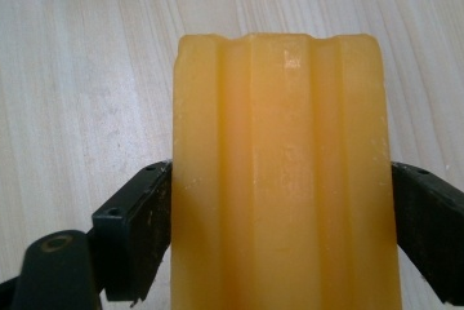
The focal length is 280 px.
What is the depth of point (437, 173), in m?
0.173
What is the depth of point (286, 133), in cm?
8.4
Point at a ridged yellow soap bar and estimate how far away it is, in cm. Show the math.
Position in the image: (285, 235)
Edges: (173, 172), (389, 172)
Size in the image = 389 - 173 = 216 px
True size ~ 6.6 cm
Distance from the camera = focal length * true size / size in the image = 280 * 6.6 / 216 = 8.6 cm
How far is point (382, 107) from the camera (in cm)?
8.7
